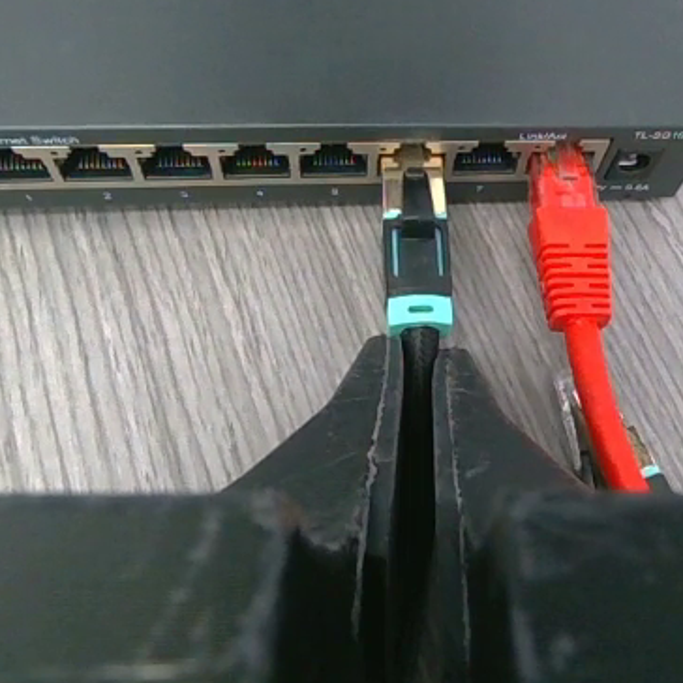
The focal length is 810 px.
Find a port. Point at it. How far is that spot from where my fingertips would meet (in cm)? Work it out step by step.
Where the fingertips would meet: at (419, 363), depth ≈ 14.9 cm
Port: at (334, 160), depth ≈ 15.2 cm
Ahead = object depth - fingertip depth = 15.2 - 14.9 = 0.3 cm
Right of the fingertips ≈ -1.6 cm
Down from the fingertips ≈ -3.8 cm
Distance = √(ahead² + right² + down²) = √(0.3² + (-1.6)² + (-3.8)²) = 4.1 cm
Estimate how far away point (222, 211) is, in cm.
16.5
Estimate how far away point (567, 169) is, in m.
0.153
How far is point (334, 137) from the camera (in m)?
0.144
